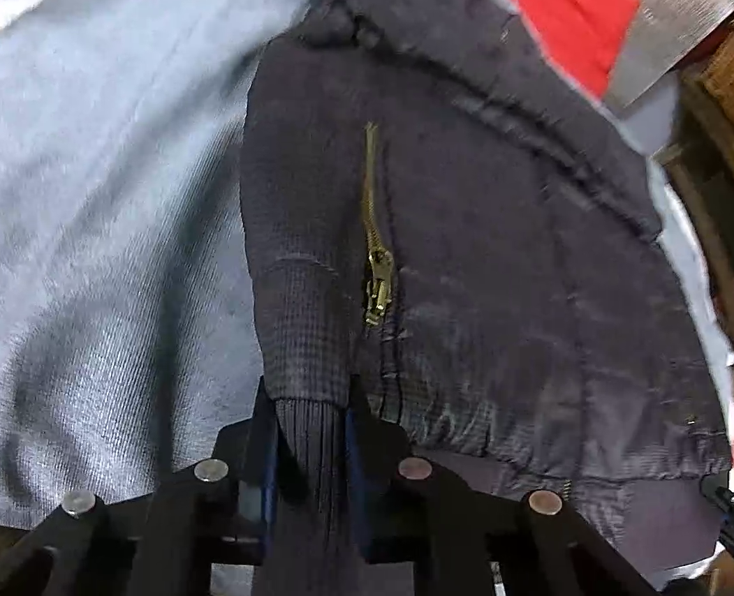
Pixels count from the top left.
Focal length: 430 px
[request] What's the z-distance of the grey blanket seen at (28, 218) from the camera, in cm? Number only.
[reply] 14.4
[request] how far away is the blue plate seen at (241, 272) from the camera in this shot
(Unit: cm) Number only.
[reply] not in frame
